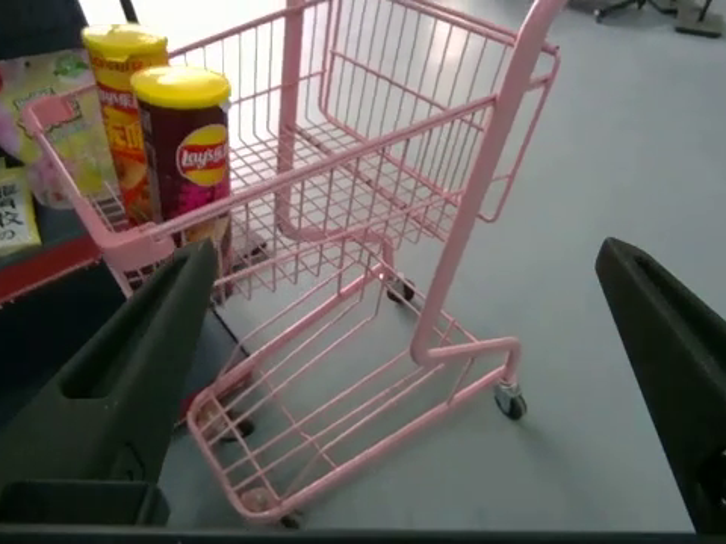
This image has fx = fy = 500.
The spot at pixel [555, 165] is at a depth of 171.8 centimetres.
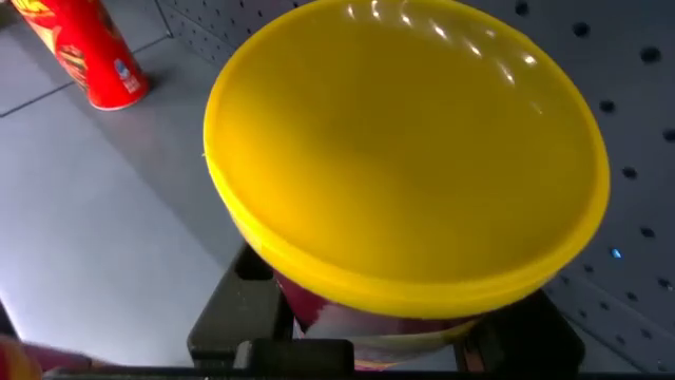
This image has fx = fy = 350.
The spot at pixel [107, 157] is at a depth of 34.9 centimetres.
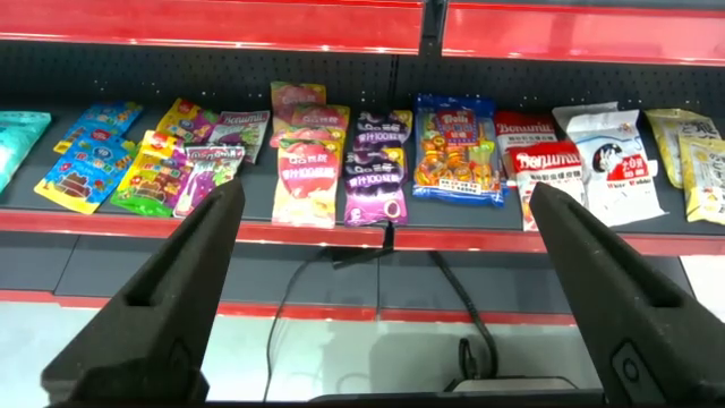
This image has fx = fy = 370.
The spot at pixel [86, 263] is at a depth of 111.6 centimetres.
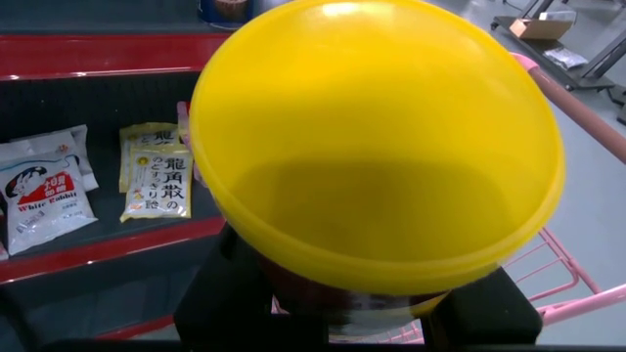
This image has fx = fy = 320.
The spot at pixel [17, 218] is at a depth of 57.8 centimetres.
